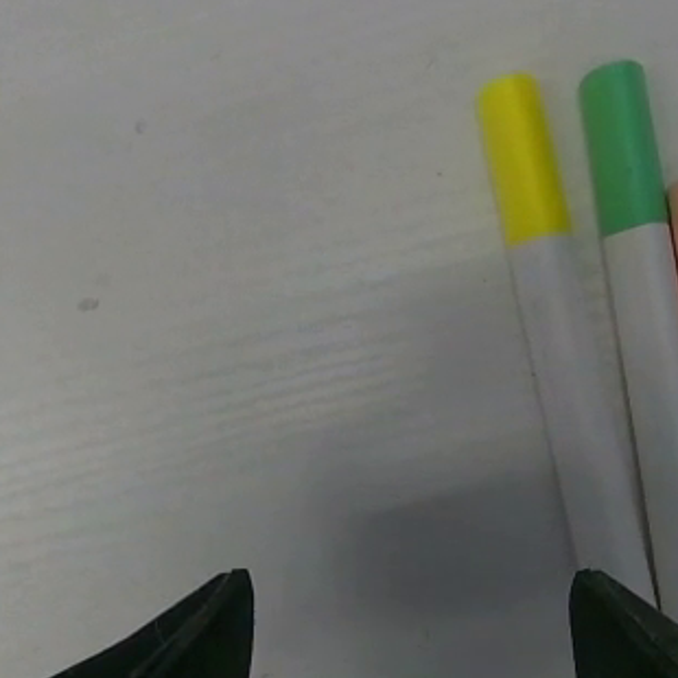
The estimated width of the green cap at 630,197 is 1.2 cm.
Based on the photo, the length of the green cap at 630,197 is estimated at 3.0 cm.
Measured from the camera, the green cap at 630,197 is 15.9 cm away.
